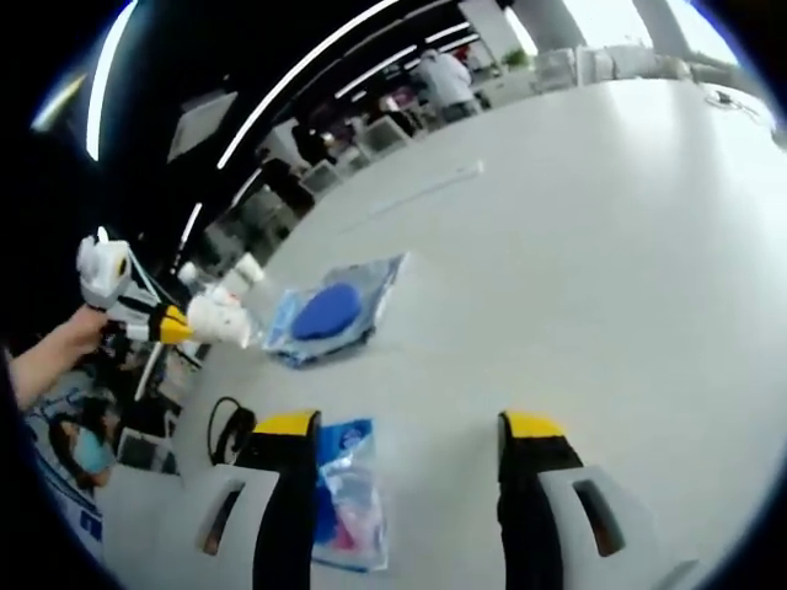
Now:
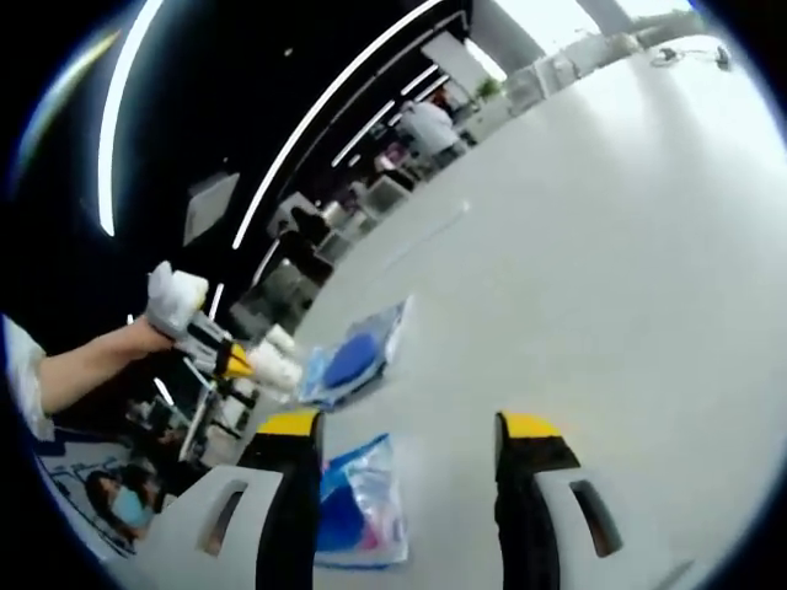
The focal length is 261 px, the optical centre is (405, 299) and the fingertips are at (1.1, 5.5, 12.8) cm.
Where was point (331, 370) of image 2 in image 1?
[303, 320]
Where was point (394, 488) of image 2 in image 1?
[376, 489]
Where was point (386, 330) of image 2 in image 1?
[375, 288]
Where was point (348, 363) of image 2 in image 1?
[324, 316]
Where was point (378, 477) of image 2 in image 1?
[360, 477]
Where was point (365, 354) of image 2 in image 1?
[346, 310]
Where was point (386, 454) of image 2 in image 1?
[370, 450]
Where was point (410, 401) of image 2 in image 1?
[395, 374]
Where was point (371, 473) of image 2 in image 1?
[353, 474]
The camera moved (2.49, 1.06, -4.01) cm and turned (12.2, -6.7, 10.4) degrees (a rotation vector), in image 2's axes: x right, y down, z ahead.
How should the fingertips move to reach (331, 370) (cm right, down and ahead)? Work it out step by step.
In image 1: (303, 320)
Lens distortion: too large to triangulate
Depth ≈ 34.2 cm
Right of the camera ≈ -10.3 cm
Down from the camera ≈ 9.8 cm
Offset = (right, down, depth) - fingertips = (-10.3, 9.8, 34.2) - (1.1, 5.5, 12.8) = (-11.4, 4.3, 21.4) cm
Between the fingers? no
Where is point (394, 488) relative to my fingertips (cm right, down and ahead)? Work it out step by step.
In image 1: (376, 489)
Lens distortion: noticeable, but triangulation still works here
Without the rotation = (376, 489) rotated by (-12.2, 6.7, -10.4) degrees = (452, 591)
Disparity in y = 591 - 488 = 103 px
Pixels from centre = 591 - 299 = 292 px
Depth = (focal length × move down - pixels from centre × move ahead) / disparity = (261 × 1.06 - 292 × (-4.01)) / 103 = (276.66 - (-1170.92)) / 103 = 1447.58 / 103 = 14.1 cm
Right of the camera ≈ -0.7 cm
Down from the camera ≈ 12.7 cm
Offset = (right, down, depth) - fingertips = (-0.7, 12.7, 14.1) - (1.1, 5.5, 12.8) = (-1.8, 7.2, 1.3) cm
Between the fingers? no
